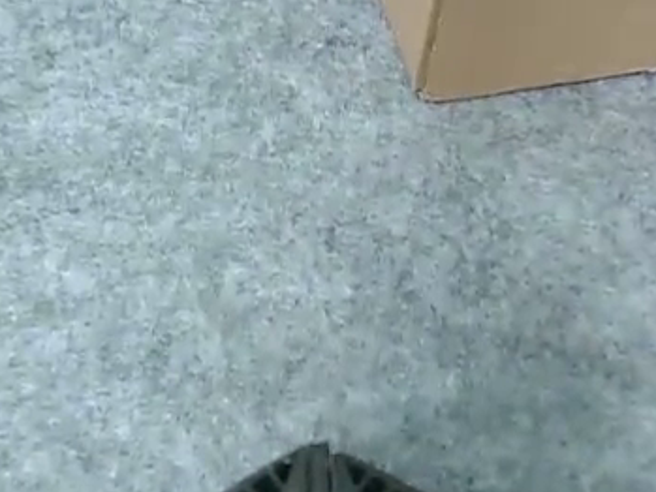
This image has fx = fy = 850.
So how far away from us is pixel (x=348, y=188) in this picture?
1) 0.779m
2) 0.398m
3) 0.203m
3

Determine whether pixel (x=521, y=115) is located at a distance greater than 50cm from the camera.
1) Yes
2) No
2

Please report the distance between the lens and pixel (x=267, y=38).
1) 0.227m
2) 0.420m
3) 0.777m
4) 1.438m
1

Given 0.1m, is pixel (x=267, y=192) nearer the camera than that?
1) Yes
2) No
2

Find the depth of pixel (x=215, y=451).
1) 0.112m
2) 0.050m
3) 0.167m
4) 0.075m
3

